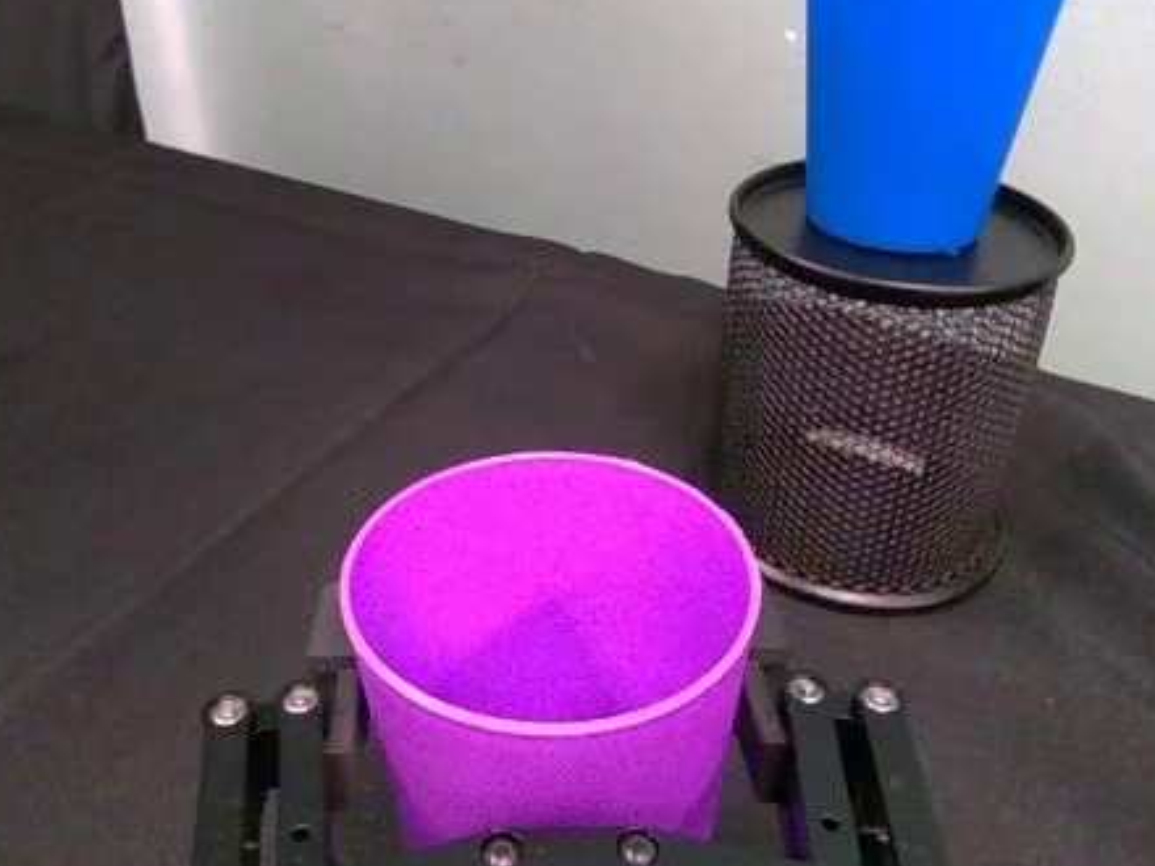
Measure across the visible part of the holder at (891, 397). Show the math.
Real size ≈ 7.3 cm
Opposite edges: (725, 371), (1019, 408)
Apparent size = √((1019 - 725)² + (408 - 371)²) = 296 px
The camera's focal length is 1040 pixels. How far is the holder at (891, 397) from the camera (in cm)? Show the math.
Depth = focal length · real size / apparent size = 1040 · 7.3 / 296 = 25.6 cm
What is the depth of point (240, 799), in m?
0.124
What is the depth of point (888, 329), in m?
0.240
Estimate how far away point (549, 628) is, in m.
0.161
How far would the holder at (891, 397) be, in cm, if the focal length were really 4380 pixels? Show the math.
Depth = focal length · real size / apparent size = 4380 · 7.3 / 296 = 108.0 cm
